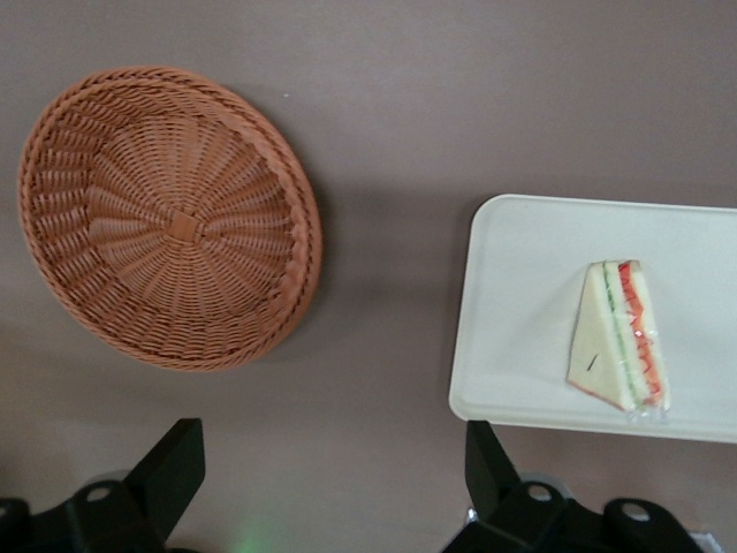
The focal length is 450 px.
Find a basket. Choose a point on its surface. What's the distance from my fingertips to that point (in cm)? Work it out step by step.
Where the fingertips would meet: pixel (338, 425), depth ≈ 16.3 cm
Basket: pixel (167, 220), depth ≈ 45.6 cm
Forward = object depth - fingertip depth = 45.6 - 16.3 = 29.3 cm
Right of the fingertips ≈ -19.7 cm
Down from the fingertips ≈ -11.6 cm
Total distance = √(forward² + right² + down²) = √(29.3² + (-19.7)² + (-11.6)²) = 37.2 cm
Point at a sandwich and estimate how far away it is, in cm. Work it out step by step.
Position in the image: (622, 336)
Edge pixels: (593, 264), (623, 410)
Size in pixels = √((623 - 593)² + (410 - 264)²) = 149 px
True size ≈ 14.3 cm
Depth = focal length × true size / size in pixels = 450 × 14.3 / 149 = 43.2 cm
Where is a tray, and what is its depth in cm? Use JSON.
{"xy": [518, 347], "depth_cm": 49.2}
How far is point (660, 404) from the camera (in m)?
0.389
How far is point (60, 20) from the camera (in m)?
0.412
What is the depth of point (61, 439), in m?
0.591
